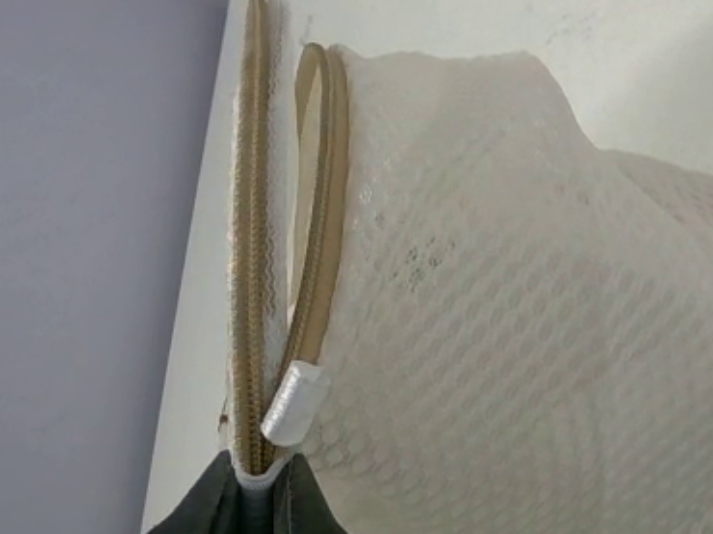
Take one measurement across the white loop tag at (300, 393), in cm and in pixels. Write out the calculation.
Actual size ≈ 1.4 cm
Opposite edges: (275, 445), (315, 366)
Apparent size = √((315 − 275)² + (445 − 366)²) = 89 px
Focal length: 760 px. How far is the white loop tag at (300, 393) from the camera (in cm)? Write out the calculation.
Distance from the camera = focal length × actual size / apparent size = 760 × 1.4 / 89 = 12.0 cm
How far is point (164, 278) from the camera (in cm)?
83.4
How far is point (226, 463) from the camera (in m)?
0.135
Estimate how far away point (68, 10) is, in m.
0.806
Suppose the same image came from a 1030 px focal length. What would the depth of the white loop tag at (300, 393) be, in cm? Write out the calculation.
Distance from the camera = focal length × actual size / apparent size = 1030 × 1.4 / 89 = 16.2 cm
